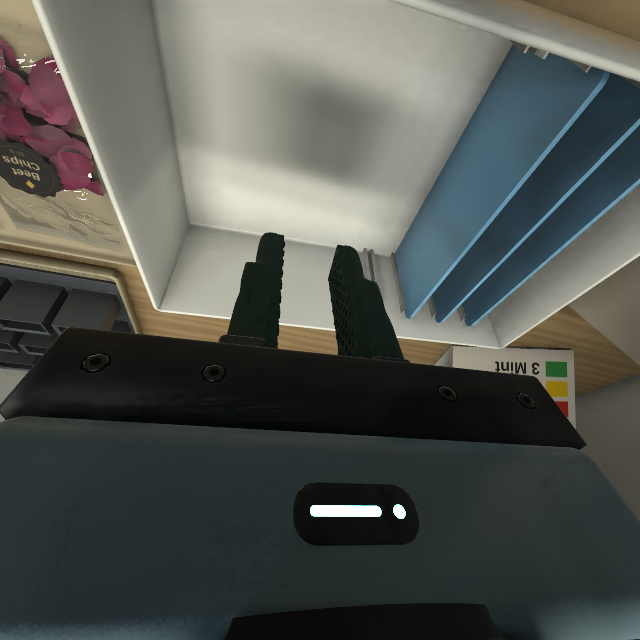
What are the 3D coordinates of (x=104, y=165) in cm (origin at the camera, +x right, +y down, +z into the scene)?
(-9.6, -6.9, 13.5)

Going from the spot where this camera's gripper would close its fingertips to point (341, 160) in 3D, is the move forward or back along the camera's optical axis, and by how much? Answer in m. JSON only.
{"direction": "forward", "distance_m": 0.081}

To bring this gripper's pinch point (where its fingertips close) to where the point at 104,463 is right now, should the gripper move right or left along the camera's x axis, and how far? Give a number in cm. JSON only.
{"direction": "left", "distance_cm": 2.4}

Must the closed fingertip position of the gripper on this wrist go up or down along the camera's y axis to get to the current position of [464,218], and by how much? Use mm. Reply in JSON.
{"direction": "up", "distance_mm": 37}

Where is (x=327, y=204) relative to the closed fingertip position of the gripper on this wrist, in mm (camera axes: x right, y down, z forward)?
(13, -69, 112)

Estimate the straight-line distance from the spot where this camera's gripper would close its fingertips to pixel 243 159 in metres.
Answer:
0.13

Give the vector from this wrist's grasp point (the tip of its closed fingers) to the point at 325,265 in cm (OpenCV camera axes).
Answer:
(1.1, -2.0, 13.5)

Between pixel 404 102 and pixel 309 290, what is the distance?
0.15 metres

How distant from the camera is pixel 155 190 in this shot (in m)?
0.19

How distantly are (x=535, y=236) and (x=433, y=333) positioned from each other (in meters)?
0.10

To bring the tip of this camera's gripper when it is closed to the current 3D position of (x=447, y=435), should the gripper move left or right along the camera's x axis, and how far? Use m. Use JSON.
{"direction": "right", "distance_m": 0.031}

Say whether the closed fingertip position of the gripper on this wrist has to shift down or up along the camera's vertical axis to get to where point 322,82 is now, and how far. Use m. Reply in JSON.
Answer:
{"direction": "up", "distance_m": 0.118}

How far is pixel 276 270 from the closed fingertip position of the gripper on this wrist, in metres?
0.04

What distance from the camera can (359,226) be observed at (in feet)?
0.92

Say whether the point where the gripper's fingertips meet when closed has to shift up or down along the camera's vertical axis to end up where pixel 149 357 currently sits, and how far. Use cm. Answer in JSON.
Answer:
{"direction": "down", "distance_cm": 3.8}

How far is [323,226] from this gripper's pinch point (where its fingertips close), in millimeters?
143

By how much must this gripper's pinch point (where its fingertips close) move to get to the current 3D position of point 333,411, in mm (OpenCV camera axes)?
(9, 48, -91)

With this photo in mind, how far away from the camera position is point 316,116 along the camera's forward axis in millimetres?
205

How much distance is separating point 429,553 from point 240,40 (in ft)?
0.79

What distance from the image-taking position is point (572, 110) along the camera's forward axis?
5.25 inches
